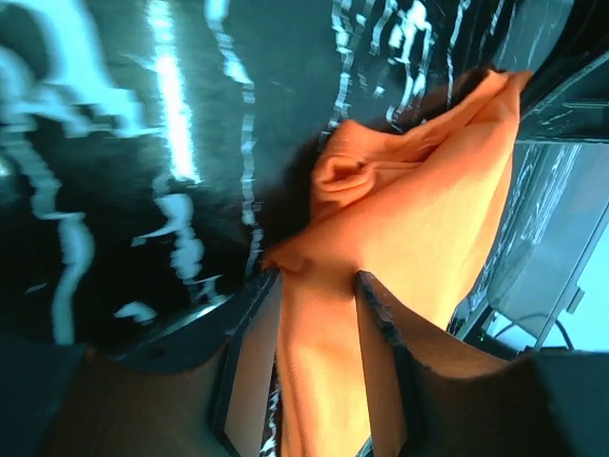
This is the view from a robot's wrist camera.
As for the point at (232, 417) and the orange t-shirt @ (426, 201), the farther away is the orange t-shirt @ (426, 201).
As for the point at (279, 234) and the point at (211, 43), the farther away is the point at (279, 234).
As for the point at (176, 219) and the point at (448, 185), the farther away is the point at (448, 185).
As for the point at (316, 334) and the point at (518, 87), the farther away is the point at (518, 87).
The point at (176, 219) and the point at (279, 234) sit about 1.8 inches from each other.
